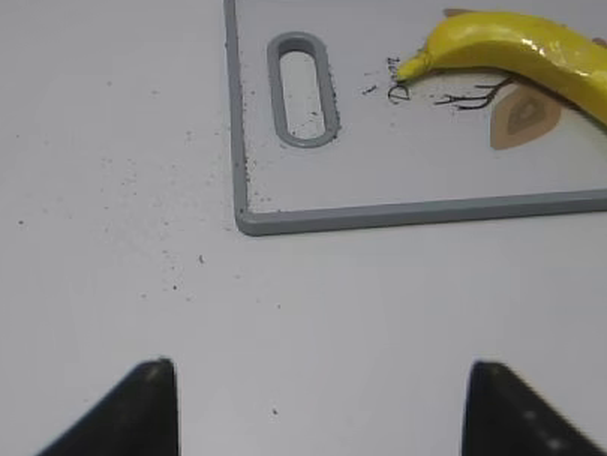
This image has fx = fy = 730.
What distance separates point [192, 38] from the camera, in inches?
20.6 inches
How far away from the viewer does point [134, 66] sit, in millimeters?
507 millimeters
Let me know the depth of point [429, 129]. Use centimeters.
45.5 centimeters
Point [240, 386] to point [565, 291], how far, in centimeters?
17.4 centimeters
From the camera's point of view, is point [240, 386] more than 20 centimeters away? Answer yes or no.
Yes
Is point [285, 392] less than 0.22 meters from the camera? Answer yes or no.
No
